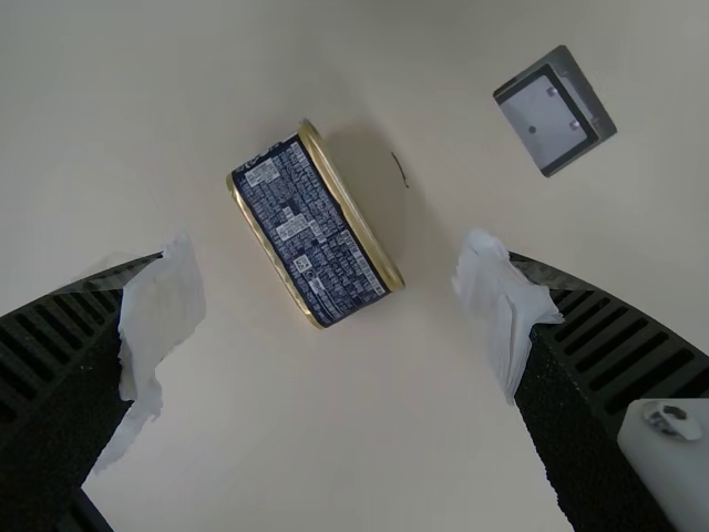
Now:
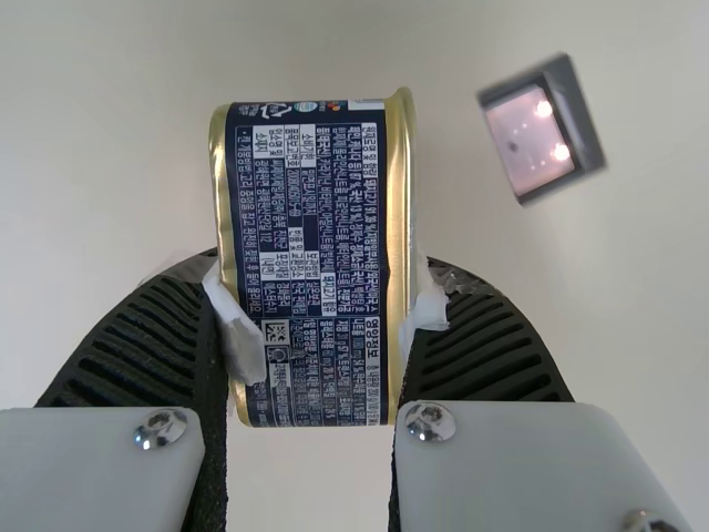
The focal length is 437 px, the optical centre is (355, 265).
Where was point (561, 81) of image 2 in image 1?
[562, 67]
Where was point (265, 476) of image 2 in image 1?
[368, 436]
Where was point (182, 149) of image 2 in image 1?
hidden
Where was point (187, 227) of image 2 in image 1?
hidden
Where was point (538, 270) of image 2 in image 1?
[573, 229]
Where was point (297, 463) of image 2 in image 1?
[393, 423]
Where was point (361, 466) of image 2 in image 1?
[447, 419]
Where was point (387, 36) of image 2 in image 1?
[410, 62]
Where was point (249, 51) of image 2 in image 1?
[305, 96]
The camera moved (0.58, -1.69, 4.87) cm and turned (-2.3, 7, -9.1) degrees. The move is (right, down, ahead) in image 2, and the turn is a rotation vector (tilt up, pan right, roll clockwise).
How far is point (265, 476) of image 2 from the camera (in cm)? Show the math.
Same point in image 1: (368, 436)
Lens distortion: small
Without the rotation = (368, 436) rotated by (2.3, -7, 9.1) degrees = (289, 413)
Parallax in y = 413 - 476 = -63 px
Pixels from centre = 413 - 265 = 148 px
Depth = (focal length * move down - pixels from centre * move ahead) / parallax = (437 * (-1.69) - 148 * 4.87) / (-63) = (-738.53 - 720.76) / (-63) = -1459.29 / (-63) = 23.2 cm
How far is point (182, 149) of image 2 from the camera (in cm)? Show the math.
Same point in image 1: hidden, so can't triangulate
Depth ~ 20.4 cm
